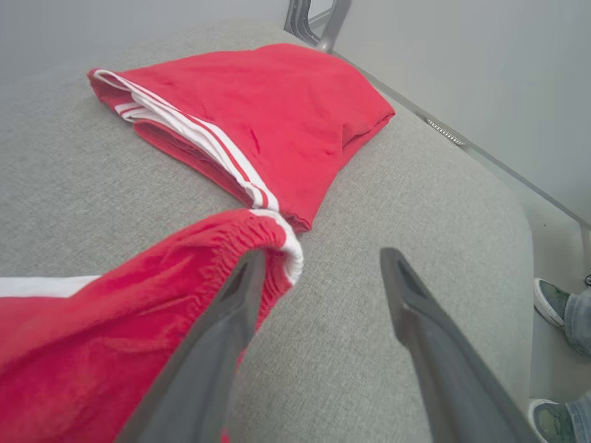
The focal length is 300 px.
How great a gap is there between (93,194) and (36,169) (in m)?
0.037

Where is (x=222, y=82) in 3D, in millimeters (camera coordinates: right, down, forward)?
(-57, -109, 246)

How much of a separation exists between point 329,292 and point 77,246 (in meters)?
0.144

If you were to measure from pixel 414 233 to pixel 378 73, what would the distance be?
0.838 metres

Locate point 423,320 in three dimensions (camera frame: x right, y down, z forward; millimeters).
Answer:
(32, 25, 70)

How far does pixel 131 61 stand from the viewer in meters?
0.276

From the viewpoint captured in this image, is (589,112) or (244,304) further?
(589,112)

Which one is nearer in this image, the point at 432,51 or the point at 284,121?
the point at 284,121

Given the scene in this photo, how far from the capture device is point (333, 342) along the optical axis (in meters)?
0.178

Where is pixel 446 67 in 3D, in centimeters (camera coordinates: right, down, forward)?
(43.3, -44.5, 83.1)

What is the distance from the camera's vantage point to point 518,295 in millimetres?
258

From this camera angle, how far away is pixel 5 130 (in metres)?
0.201

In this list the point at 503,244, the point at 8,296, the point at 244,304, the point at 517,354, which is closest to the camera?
the point at 244,304

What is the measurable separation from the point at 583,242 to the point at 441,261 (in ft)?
4.034

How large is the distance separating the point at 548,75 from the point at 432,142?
27.38 inches

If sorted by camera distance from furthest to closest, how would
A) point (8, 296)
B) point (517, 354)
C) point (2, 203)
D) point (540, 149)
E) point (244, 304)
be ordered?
point (540, 149)
point (517, 354)
point (2, 203)
point (8, 296)
point (244, 304)

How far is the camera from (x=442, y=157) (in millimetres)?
341

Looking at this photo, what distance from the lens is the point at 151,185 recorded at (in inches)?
7.90

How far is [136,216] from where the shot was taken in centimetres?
18.6

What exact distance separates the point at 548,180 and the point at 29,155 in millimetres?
1233

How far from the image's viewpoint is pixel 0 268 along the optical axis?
0.499 feet

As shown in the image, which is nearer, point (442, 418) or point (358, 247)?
point (442, 418)

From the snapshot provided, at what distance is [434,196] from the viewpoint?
0.291 meters
